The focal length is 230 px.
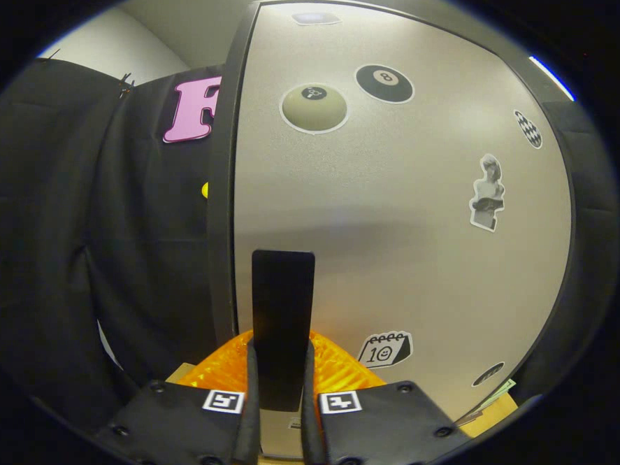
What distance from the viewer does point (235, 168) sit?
13.8cm

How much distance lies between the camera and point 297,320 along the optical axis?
10.0 cm

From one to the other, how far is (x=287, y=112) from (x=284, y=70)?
0.05 metres

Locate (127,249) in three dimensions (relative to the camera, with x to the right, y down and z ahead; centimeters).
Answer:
(-69.2, 7.1, 64.5)

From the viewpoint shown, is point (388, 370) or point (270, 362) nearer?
point (270, 362)

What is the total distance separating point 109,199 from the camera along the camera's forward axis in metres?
0.62

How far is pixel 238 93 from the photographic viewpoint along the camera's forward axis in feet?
0.44

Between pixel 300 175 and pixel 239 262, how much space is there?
0.07 m

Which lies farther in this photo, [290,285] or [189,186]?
[189,186]

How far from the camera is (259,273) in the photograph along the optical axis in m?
0.10

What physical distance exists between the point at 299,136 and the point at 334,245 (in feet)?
0.27

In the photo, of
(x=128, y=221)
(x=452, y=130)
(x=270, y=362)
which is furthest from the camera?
(x=128, y=221)

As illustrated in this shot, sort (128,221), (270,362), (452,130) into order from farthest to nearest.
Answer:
(128,221), (452,130), (270,362)

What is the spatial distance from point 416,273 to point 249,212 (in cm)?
11.8

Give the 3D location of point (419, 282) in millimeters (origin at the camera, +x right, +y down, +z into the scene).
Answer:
(74, 37, 135)

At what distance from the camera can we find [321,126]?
0.441ft

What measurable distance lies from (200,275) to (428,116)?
769 mm

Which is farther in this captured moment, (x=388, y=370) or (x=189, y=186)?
(x=189, y=186)

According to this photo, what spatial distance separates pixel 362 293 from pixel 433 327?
7.1cm

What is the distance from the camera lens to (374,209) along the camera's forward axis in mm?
136

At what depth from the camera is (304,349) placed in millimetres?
100

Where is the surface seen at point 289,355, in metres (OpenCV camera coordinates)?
(-0.009, 0.072, 0.099)

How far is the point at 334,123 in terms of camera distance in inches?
5.27
